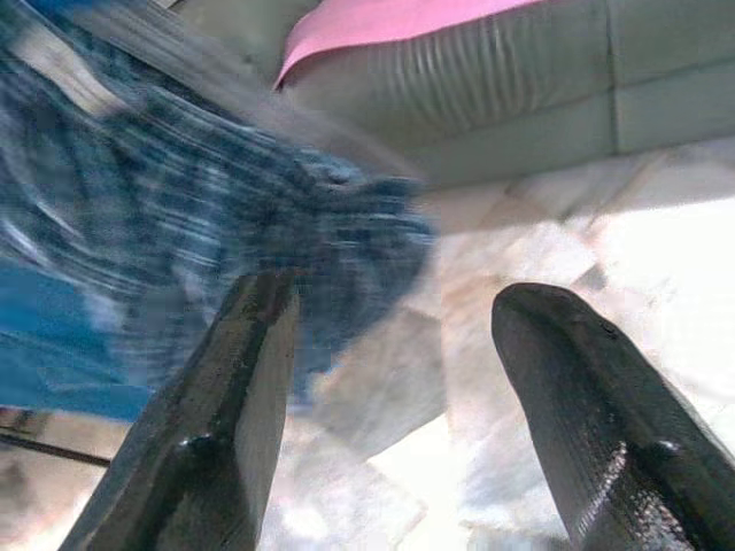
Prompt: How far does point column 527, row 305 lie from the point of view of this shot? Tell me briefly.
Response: About 90 mm.

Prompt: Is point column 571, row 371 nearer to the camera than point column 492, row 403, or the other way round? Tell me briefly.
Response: Point column 571, row 371 is the nearer one.

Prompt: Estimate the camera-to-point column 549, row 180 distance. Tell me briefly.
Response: Its depth is about 971 mm.

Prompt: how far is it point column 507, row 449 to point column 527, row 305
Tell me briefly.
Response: Approximately 731 mm.

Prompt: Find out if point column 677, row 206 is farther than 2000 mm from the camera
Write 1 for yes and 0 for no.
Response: 0

